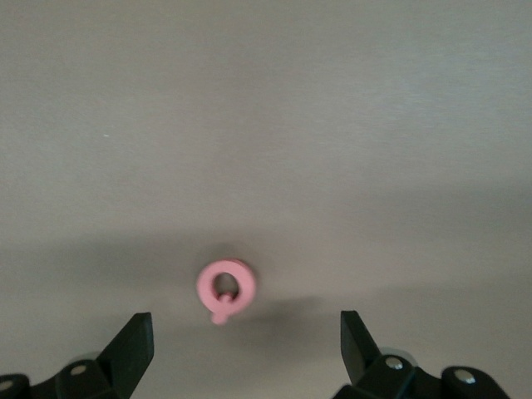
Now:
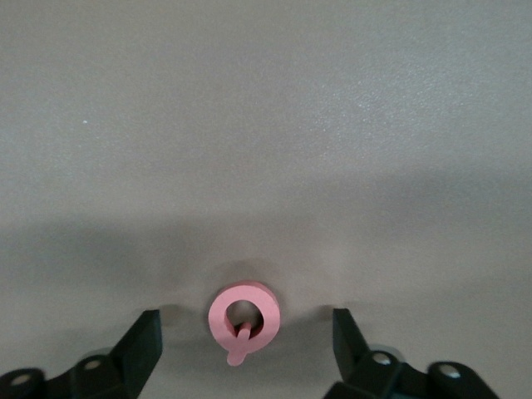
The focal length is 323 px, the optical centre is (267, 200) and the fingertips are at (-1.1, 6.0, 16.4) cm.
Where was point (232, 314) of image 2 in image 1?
[217, 283]
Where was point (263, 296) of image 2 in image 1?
[242, 270]
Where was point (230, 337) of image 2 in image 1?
[215, 301]
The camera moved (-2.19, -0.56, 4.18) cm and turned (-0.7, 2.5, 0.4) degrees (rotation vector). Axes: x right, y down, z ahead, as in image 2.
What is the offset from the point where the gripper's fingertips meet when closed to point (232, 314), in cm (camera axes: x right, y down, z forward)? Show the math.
Match in image 1: (217, 283)
Lens distortion: small
With the camera's turn undone = (217, 283) rotated by (0.7, -2.5, -0.4) degrees = (203, 280)
Parallax in y = 280 - 314 = -34 px
Pixels from centre = 280 - 200 = 80 px
Depth = (focal length · move down - pixels from centre · move ahead) / parallax = (323 · (-0.56) - 80 · 4.18) / (-34) = (-180.88 - 334.4) / (-34) = -515.28 / (-34) = 15.2 cm
Right of the camera = (x - centre x) · depth / focal length = (232 - 267) · 15.2 / 323 = -1.6 cm
Down from the camera = (y - centre y) · depth / focal length = (314 - 200) · 15.2 / 323 = 5.4 cm
From the fingertips = (right, down, depth) - fingertips = (-1.6, 5.4, 15.2) - (-1.1, 6.0, 16.4) = (-0.5, -0.6, -1.2) cm
Between the fingers? yes
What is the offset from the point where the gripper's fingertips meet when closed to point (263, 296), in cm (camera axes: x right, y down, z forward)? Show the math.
Match in image 1: (242, 270)
Lens distortion: small
With the camera's turn undone = (242, 270) rotated by (0.7, -2.5, -0.4) degrees = (228, 266)
Parallax in x = 228 - 263 = -35 px
Pixels from centre = 228 - 267 = -39 px
Depth = (focal length · move right - pixels from centre · move ahead) / parallax = (323 · (-2.19) - (-39) · 4.18) / (-35) = (-707.37 - (-163.02)) / (-35) = -544.35 / (-35) = 15.6 cm
Right of the camera = (x - centre x) · depth / focal length = (263 - 267) · 15.6 / 323 = -0.2 cm
Down from the camera = (y - centre y) · depth / focal length = (296 - 200) · 15.6 / 323 = 4.6 cm
From the fingertips = (right, down, depth) - fingertips = (-0.2, 4.6, 15.6) - (-1.1, 6.0, 16.4) = (0.9, -1.4, -0.8) cm
Between the fingers? maybe
